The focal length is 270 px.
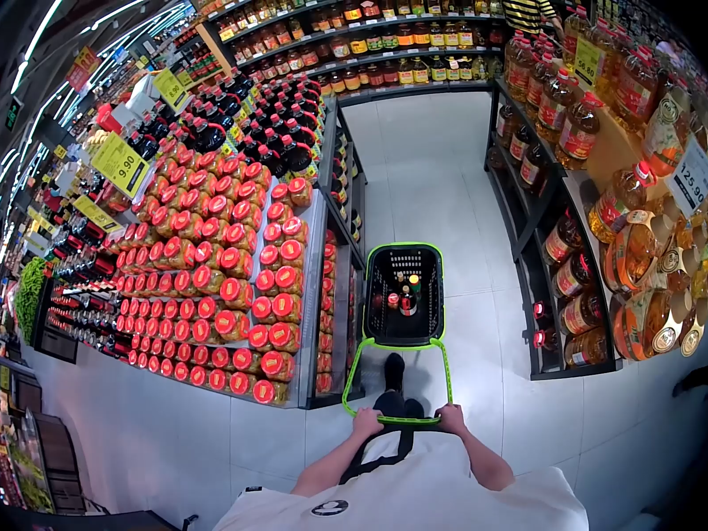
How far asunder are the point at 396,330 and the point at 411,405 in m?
0.455

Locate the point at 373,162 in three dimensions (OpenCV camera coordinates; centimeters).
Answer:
(18.2, -92.1, 231.3)

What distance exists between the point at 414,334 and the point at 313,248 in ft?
3.056

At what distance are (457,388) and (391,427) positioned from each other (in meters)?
1.015

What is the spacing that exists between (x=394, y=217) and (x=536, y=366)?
1452mm

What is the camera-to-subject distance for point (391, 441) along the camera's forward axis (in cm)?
53.7

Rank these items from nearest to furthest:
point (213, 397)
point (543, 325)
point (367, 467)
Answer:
1. point (367, 467)
2. point (543, 325)
3. point (213, 397)

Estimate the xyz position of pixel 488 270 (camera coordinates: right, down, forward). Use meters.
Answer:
(0.894, 0.036, 1.644)

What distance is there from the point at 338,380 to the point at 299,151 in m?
0.977

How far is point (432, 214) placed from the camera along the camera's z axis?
6.454 feet

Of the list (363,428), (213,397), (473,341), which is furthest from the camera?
(213,397)

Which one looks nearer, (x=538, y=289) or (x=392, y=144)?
(x=538, y=289)

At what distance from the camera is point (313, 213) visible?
3.188 feet

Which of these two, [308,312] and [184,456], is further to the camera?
[184,456]

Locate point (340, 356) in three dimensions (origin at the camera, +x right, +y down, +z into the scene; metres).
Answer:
(-0.056, 0.409, 1.169)

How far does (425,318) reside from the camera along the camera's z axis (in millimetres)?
1568

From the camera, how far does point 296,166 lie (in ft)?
3.170

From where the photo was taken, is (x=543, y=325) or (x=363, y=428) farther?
(x=543, y=325)

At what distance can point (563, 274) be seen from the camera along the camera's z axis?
0.928 meters

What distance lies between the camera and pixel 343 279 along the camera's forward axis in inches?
51.45

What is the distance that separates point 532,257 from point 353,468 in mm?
1410

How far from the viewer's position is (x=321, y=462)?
45.5cm

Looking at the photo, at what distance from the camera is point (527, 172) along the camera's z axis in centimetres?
119.4
